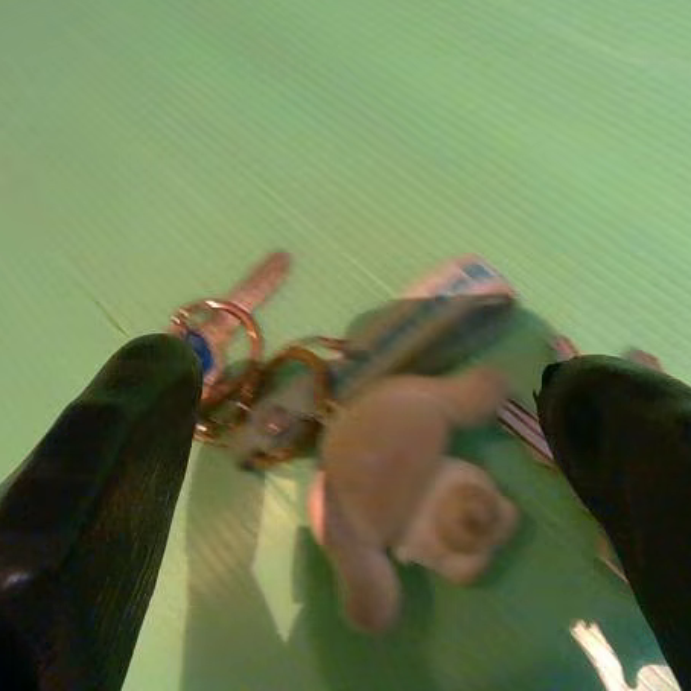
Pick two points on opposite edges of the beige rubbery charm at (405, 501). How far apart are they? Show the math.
True span ≈ 3.6 cm
Edges: (309, 510), (500, 493)
Span in the image = √((500 − 309)² + (510 − 493)²) = 192 px
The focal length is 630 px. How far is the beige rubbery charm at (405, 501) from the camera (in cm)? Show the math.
Depth = focal length × true span ÷ span in the image = 630 × 3.6 ÷ 192 = 11.8 cm
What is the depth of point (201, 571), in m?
0.133
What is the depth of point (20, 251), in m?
0.190
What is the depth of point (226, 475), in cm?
13.8
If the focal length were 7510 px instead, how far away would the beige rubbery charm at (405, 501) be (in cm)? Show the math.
Depth = focal length × true span ÷ span in the image = 7510 × 3.6 ÷ 192 = 140.8 cm
